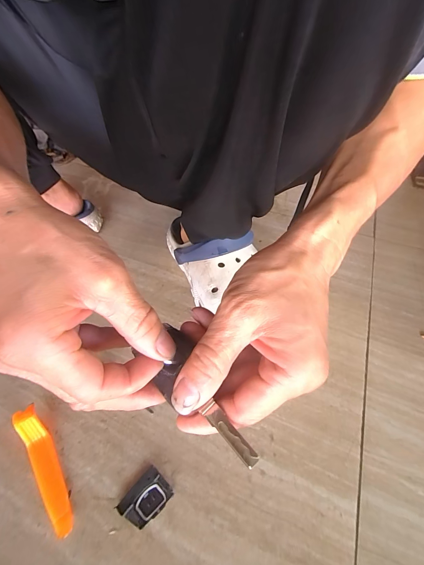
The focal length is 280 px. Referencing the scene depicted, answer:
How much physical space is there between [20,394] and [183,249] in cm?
23.8

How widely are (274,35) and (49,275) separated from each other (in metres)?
0.135

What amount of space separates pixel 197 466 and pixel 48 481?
129mm

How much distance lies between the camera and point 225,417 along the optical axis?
0.160 meters

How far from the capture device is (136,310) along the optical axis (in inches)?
6.31

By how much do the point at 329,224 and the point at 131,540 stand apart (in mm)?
282

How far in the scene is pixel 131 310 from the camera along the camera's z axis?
6.26 inches

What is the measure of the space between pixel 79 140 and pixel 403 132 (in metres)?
0.365

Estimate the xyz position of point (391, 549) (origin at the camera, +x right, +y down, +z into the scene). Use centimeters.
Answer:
(14.1, 21.0, 22.1)

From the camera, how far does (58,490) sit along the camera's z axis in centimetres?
24.2

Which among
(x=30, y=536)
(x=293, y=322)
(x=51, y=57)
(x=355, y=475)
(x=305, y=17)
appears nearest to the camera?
(x=305, y=17)

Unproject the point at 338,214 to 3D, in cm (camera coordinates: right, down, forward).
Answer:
(8.3, -4.5, 18.4)

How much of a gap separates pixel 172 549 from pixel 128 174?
0.430 metres

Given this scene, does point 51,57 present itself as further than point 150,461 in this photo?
Yes

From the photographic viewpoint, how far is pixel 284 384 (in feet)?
0.481

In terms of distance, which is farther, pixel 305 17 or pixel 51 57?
pixel 51 57

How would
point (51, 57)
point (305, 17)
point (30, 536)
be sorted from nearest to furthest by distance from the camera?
point (305, 17) < point (30, 536) < point (51, 57)

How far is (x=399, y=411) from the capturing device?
296 mm

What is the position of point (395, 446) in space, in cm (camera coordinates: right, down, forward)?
(17.8, 16.0, 27.3)

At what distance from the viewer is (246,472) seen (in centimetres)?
25.6

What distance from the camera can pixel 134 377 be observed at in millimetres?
163

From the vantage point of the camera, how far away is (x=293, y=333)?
0.149m

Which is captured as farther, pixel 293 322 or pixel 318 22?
pixel 293 322
